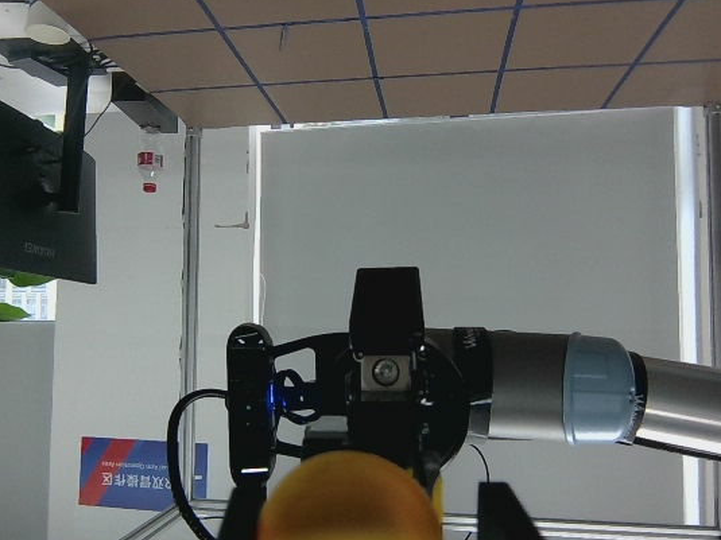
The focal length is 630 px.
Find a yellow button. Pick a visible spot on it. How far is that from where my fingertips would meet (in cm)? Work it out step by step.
Where the fingertips would meet: at (371, 520), depth ≈ 16.0 cm
Yellow button: at (351, 529), depth ≈ 13.3 cm
Ahead = object depth - fingertip depth = 13.3 - 16.0 = -2.7 cm
Right of the fingertips ≈ -0.6 cm
Down from the fingertips ≈ -0.8 cm
Total distance = sqrt(ahead^2 + right^2 + down^2) = sqrt((-2.7)^2 + (-0.6)^2 + (-0.8)^2) = 2.9 cm
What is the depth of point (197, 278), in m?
1.525
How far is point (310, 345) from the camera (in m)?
0.378
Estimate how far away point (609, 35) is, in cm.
104.8
